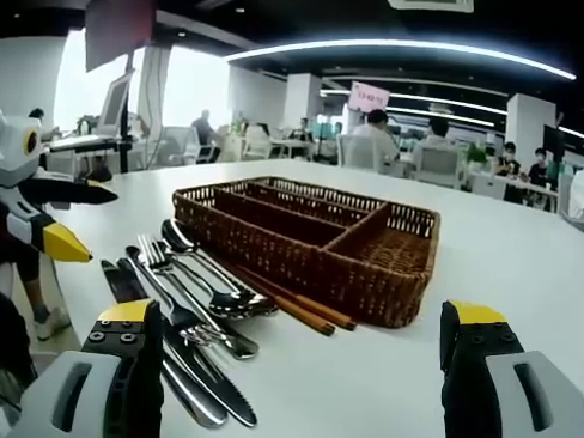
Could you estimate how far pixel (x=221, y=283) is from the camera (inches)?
Approximately 9.6 inches.
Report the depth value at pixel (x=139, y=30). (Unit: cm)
About 51.5 centimetres from the camera.
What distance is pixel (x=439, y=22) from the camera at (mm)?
About 1893 millimetres from the camera.
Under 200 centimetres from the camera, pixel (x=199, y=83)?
no
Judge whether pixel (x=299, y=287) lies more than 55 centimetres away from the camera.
no
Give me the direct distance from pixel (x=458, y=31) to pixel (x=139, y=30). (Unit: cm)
About 327.5 centimetres, straight-line.
